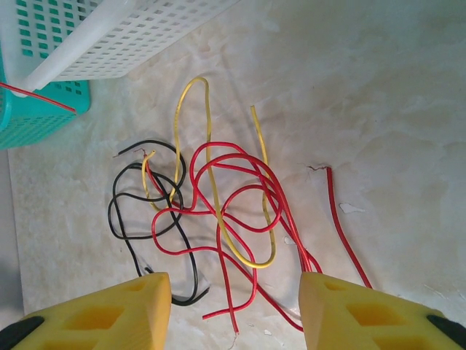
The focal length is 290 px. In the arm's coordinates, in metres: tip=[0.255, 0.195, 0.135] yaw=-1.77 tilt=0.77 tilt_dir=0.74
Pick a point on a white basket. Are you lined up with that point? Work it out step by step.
White basket: at (84, 41)
Where the gripper would land if lowered straight down: (348, 225)
Gap right in the picture ≈ -0.137 m
Gap up in the picture ≈ 0.123 m
Picture right, in the arm's axes = (cos(yaw), sin(yaw)) = (cos(-1.77), sin(-1.77)) = (-0.198, -0.980)
Picture up, in the arm's axes = (-sin(yaw), cos(yaw)) = (0.980, -0.198)
Move = gap right · picture right + gap up · picture up = -0.137 · (-0.198, -0.980) + 0.123 · (0.980, -0.198) = (0.148, 0.110) m
Goal = tip + move = (0.255, 0.195) + (0.148, 0.110) = (0.403, 0.305) m
Length of the move = √(0.148² + 0.110²) = 0.184 m
Lined up (within 0.02 m)? 0.184 ≥ 0.02, so no
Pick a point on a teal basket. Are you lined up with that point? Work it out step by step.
Teal basket: at (30, 119)
Where the gripper would land if lowered straight down: (348, 225)
Gap right in the picture ≈ -0.331 m
Gap up in the picture ≈ 0.098 m
Picture right, in the arm's axes = (cos(yaw), sin(yaw)) = (cos(-1.77), sin(-1.77)) = (-0.198, -0.980)
Picture up, in the arm's axes = (-sin(yaw), cos(yaw)) = (0.980, -0.198)
Move = gap right · picture right + gap up · picture up = -0.331 · (-0.198, -0.980) + 0.098 · (0.980, -0.198) = (0.162, 0.305) m
Goal = tip + move = (0.255, 0.195) + (0.162, 0.305) = (0.417, 0.500) m
Length of the move = √(0.162² + 0.305²) = 0.345 m
Lined up (within 0.02 m)? 0.345 ≥ 0.02, so no
